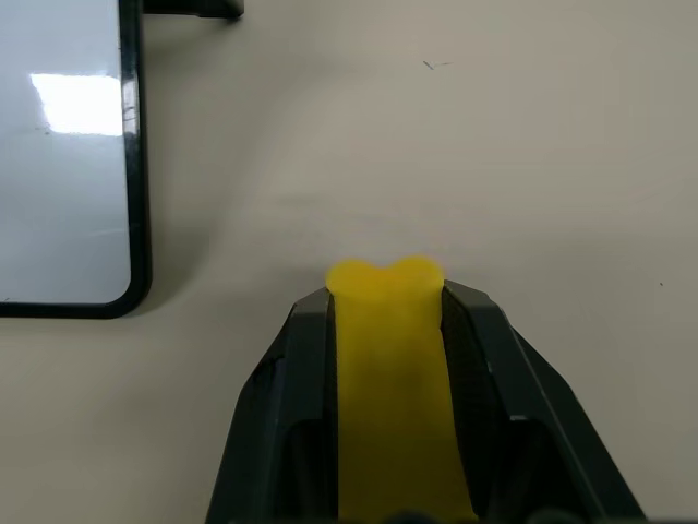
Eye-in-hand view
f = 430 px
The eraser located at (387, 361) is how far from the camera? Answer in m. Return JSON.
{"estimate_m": 0.087}
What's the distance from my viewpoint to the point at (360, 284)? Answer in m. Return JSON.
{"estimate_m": 0.095}
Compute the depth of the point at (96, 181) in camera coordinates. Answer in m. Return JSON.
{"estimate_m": 0.089}
